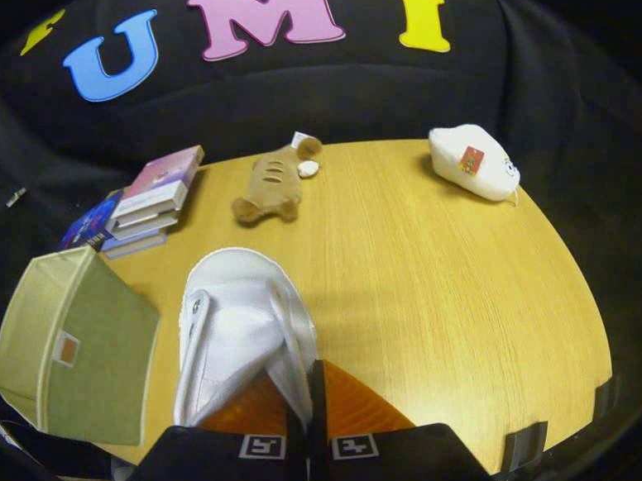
1. Would the surface at x=353, y=116 be farther from the viewpoint than the white plush toy at pixel x=474, y=162? True or false?
True
2. Compared with the white shoe at pixel x=241, y=331, is the brown plush toy at pixel x=274, y=186 closer to the camera? True or false?
False
3. Now find how far the brown plush toy at pixel x=274, y=186 is from the white plush toy at pixel x=474, y=162. No need to be exact.
342 millimetres
4. Report the point-to-point distance between the surface at x=203, y=188 and the white shoe at pixel x=241, y=331. No need to be exact.
555 millimetres
5. checking depth order, the surface at x=244, y=410 or the round wooden table at pixel x=435, y=281 nearer the camera?
The surface at x=244, y=410
6. Depth to the surface at x=90, y=266, please. No need to be exact.
230 millimetres
